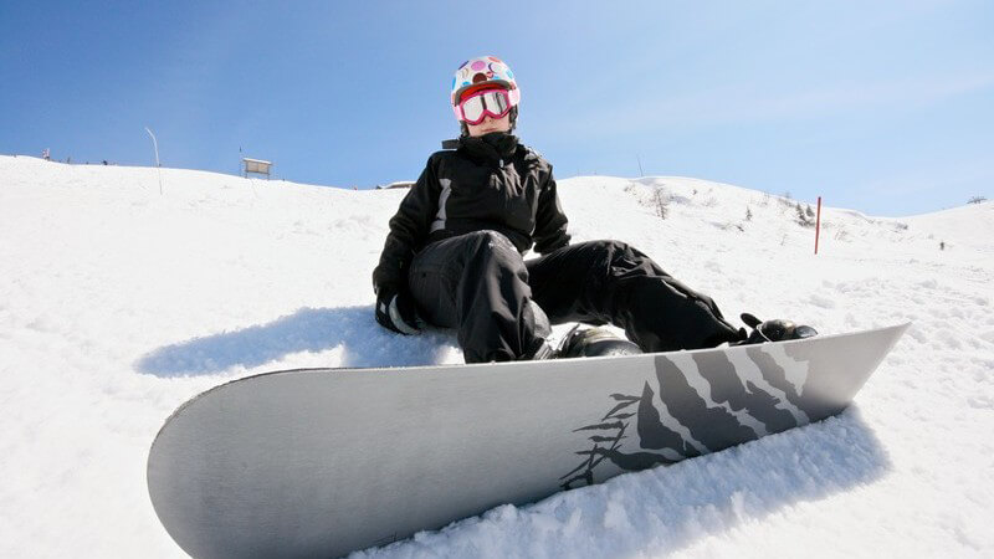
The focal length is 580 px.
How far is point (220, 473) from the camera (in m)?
0.895
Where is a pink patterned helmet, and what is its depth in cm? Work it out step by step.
Pixel: (485, 78)
Edge pixels: (452, 78), (517, 82)
Apparent size = √((517 - 452)² + (82 - 78)²) = 65 px
Actual size ≈ 23.9 cm
Depth = focal length · actual size / apparent size = 580 · 23.9 / 65 = 213.3 cm
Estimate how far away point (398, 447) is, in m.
0.986
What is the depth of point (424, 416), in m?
0.991
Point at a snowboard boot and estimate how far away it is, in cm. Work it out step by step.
Pixel: (594, 344)
Edge pixels: (562, 343), (641, 350)
Apparent size = √((641 - 562)² + (350 - 343)²) = 79 px
Actual size ≈ 19.0 cm
Depth = focal length · actual size / apparent size = 580 · 19.0 / 79 = 139.5 cm
